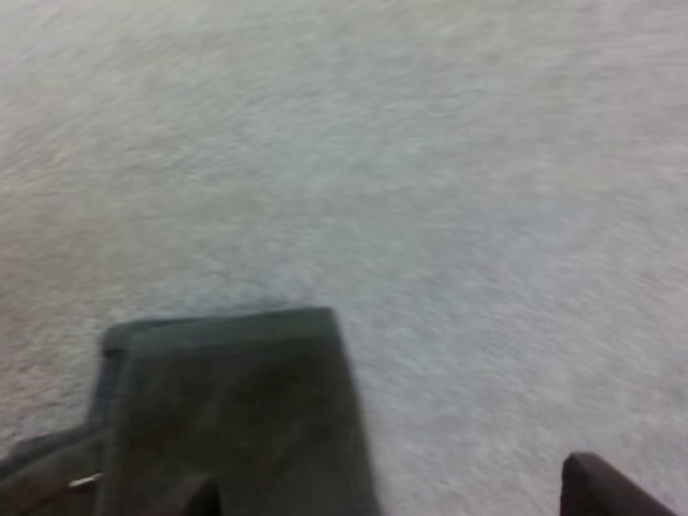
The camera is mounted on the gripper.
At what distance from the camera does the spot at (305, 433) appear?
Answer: Approximately 22.1 centimetres.
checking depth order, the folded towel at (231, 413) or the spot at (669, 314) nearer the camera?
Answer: The folded towel at (231, 413).
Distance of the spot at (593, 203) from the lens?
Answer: Approximately 31.4 centimetres.
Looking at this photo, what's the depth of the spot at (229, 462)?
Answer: Approximately 20.8 centimetres.
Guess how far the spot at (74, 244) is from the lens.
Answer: Approximately 27.8 centimetres.
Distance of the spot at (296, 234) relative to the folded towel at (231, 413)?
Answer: Approximately 10.3 centimetres.
